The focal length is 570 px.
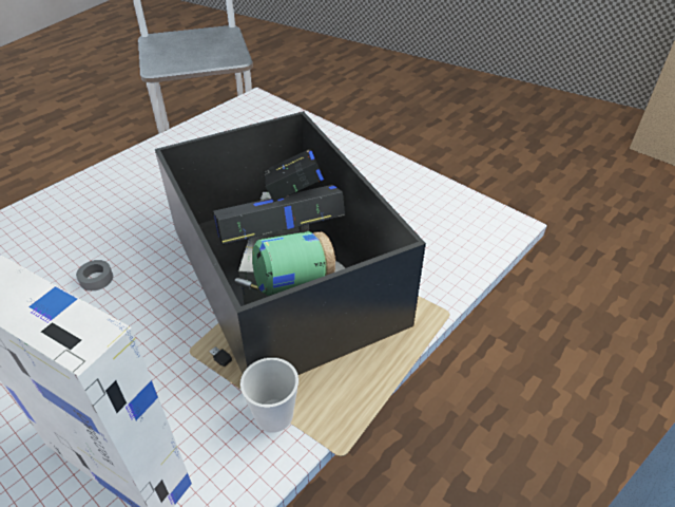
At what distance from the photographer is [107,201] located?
1077mm

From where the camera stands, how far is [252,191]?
103.3 cm

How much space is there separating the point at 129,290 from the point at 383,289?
16.64 inches

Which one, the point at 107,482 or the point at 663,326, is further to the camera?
the point at 663,326

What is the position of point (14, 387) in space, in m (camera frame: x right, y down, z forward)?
(-0.340, 0.141, 0.599)

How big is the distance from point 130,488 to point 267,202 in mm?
430

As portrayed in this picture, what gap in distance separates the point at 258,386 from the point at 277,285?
131mm

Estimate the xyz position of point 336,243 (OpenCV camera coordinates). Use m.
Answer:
(-0.001, -0.017, 0.986)

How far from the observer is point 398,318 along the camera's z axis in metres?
0.823

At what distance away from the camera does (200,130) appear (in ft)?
4.132

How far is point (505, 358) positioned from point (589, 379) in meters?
0.252

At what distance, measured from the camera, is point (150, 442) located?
1.865 feet

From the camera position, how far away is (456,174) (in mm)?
2515

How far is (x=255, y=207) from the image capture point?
33.14 inches

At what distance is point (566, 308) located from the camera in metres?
1.952

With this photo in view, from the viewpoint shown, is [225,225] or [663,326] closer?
[225,225]

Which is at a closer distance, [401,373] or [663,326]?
[401,373]
